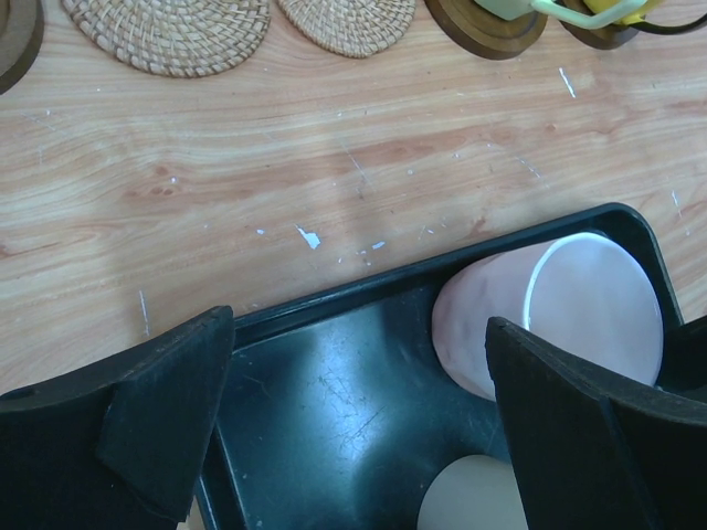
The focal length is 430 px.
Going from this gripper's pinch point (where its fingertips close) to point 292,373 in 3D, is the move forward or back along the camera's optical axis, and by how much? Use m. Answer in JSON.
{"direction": "forward", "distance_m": 0.080}

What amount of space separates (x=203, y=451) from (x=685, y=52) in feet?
1.715

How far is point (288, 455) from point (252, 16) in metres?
0.244

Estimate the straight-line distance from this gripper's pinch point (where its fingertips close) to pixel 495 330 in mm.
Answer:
46

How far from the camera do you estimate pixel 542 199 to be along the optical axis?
0.314 metres

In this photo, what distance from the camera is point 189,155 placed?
227mm

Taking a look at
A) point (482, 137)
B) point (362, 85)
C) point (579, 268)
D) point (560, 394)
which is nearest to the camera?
point (560, 394)

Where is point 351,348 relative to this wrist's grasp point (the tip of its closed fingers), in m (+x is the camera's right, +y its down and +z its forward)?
(-0.004, 0.026, 0.095)

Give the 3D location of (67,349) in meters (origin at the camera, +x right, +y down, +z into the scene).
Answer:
(-0.134, 0.037, 0.195)

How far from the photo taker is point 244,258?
0.755 feet

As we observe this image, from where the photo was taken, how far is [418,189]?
0.905 ft

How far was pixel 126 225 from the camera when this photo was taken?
0.211 metres

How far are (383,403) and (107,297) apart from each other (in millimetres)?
154

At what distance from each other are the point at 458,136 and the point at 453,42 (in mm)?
71

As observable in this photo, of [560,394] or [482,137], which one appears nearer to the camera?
[560,394]

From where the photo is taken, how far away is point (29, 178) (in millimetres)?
198

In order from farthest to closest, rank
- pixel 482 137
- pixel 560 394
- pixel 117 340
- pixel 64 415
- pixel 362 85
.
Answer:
pixel 482 137
pixel 362 85
pixel 117 340
pixel 560 394
pixel 64 415

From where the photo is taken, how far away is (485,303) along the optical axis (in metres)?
0.207

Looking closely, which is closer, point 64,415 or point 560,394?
point 64,415

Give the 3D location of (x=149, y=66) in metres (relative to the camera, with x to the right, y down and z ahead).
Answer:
(-0.109, -0.104, 0.220)

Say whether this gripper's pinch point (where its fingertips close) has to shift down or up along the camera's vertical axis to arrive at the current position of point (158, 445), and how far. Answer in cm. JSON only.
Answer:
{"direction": "down", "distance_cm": 2.1}

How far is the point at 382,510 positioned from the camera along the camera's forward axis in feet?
0.780

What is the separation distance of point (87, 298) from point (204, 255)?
0.057 m

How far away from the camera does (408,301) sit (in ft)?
0.855

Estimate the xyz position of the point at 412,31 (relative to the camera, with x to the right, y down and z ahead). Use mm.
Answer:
(36, -162, 291)

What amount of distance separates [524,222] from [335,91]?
15.7 centimetres

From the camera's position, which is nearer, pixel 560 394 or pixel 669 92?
pixel 560 394
